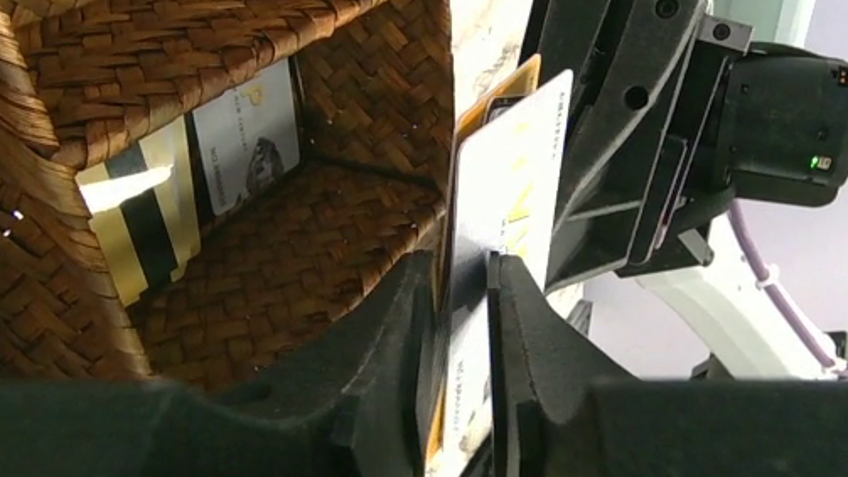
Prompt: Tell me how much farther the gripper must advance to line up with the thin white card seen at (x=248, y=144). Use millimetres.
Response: 101 mm

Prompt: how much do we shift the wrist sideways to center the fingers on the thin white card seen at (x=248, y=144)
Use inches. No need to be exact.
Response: left: 4 in

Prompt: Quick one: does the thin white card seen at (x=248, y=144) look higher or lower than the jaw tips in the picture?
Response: higher

